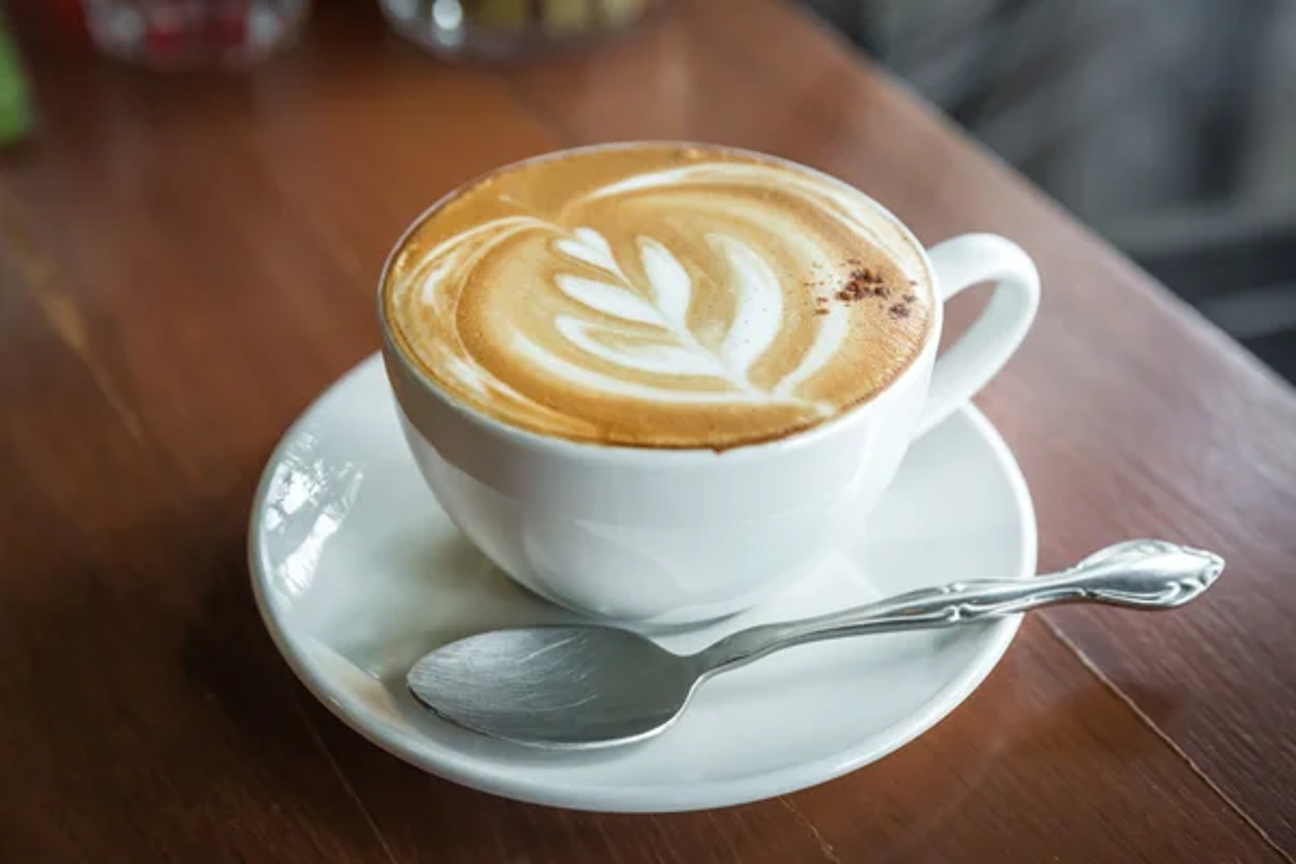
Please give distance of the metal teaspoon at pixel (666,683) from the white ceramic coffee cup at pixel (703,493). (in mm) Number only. 38
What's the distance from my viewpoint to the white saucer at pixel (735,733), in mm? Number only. 389
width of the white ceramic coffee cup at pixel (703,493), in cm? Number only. 10.6
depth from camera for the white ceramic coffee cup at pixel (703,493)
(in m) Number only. 0.376
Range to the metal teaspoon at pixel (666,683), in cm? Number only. 39.2
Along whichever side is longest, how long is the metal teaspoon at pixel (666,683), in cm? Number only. 14.3
